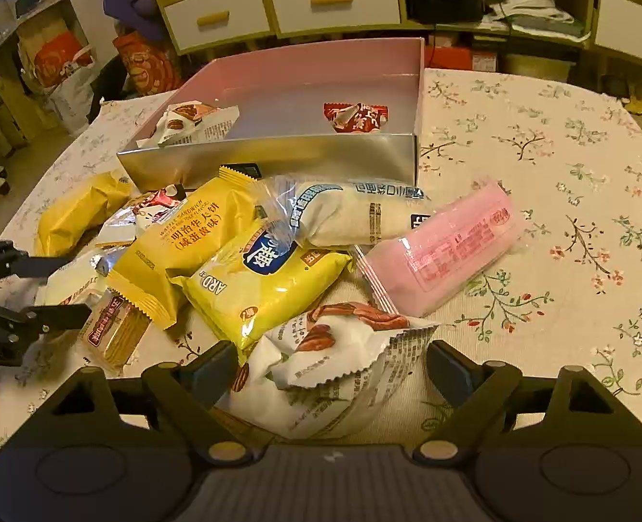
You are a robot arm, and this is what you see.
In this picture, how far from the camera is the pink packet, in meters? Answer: 0.166 meters
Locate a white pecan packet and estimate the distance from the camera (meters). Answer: x=335, y=354, 0.113 meters
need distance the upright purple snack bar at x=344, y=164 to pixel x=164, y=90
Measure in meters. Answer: I'd need a view that shows the upright purple snack bar, and this one doesn't.
